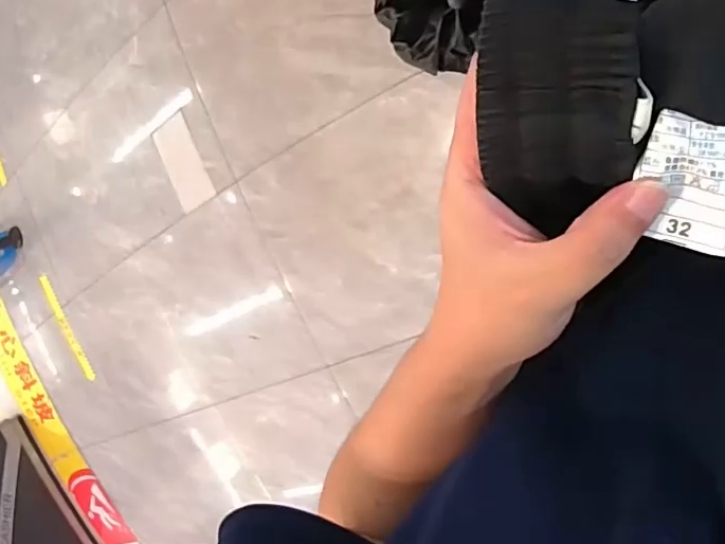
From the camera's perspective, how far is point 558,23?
176mm

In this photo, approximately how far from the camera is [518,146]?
0.197m

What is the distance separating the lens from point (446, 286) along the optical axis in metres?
0.252

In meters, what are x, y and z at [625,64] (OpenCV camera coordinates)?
(0.072, -0.060, 0.168)

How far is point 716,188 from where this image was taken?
0.585 feet

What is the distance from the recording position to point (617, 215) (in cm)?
18.8

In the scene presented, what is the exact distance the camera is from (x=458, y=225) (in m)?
0.231

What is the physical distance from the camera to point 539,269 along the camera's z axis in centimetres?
20.9

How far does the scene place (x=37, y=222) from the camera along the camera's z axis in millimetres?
2833

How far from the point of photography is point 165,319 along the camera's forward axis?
244.7cm

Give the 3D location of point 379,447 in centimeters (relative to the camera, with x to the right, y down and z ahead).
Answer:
(0.7, 9.3, 34.1)
